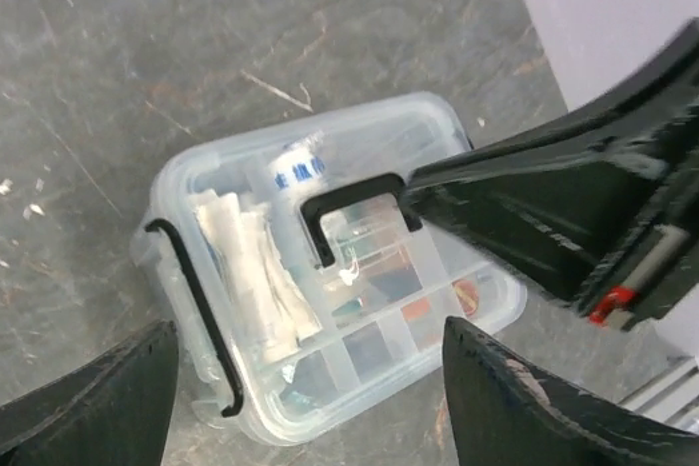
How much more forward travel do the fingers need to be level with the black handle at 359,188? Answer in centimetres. 17.0 cm.
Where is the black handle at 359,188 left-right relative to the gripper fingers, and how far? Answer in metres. 0.029 m to the right.
